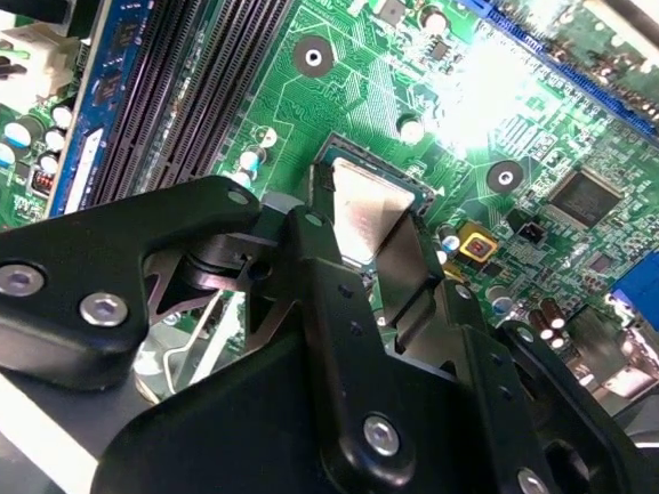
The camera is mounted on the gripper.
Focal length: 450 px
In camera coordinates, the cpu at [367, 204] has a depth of 15 centimeters.
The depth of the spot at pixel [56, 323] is 6 centimeters.
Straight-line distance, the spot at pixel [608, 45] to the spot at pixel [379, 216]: 9 centimeters.
